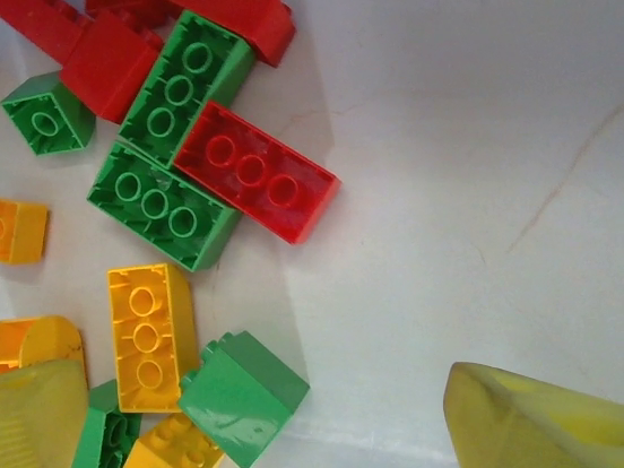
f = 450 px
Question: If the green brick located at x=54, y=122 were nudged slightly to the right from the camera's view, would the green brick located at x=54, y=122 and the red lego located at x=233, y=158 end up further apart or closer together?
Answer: Closer together.

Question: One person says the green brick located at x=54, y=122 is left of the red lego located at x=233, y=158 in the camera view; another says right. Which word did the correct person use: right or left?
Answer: Left.

